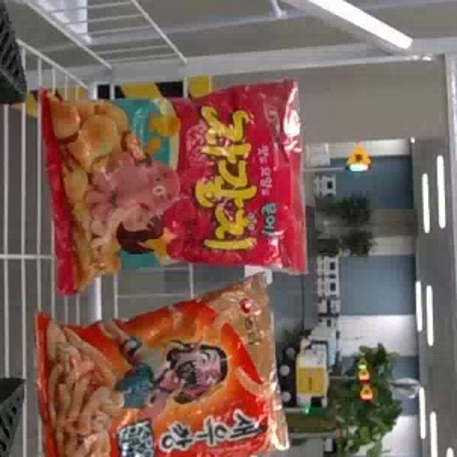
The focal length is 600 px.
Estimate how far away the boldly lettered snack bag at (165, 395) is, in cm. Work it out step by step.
Physical size: about 20.0 cm
Edge pixels: (42, 419), (274, 375)
Size in pixels = sqrt((274 - 42)^2 + (419 - 375)^2) = 236 px
Distance from the camera = focal length * physical size / size in pixels = 600 * 20.0 / 236 = 50.8 cm
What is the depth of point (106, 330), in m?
0.513
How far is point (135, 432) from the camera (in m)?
0.497
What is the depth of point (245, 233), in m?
0.515
